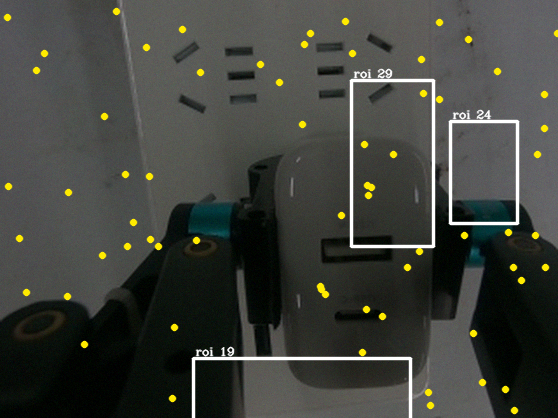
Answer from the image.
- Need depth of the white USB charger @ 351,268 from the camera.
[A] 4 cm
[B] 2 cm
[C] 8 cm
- C
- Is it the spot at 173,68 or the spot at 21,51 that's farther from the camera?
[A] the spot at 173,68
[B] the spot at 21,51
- B
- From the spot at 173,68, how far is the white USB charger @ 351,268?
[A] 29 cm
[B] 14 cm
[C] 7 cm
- C
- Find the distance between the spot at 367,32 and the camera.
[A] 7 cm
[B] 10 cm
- B
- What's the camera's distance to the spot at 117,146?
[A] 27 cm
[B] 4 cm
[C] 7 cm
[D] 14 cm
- D
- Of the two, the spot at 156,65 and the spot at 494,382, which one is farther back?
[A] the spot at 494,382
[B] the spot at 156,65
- B
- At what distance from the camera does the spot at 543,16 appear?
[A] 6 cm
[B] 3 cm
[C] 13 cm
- C
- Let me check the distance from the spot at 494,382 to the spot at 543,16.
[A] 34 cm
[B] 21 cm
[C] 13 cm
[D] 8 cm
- C
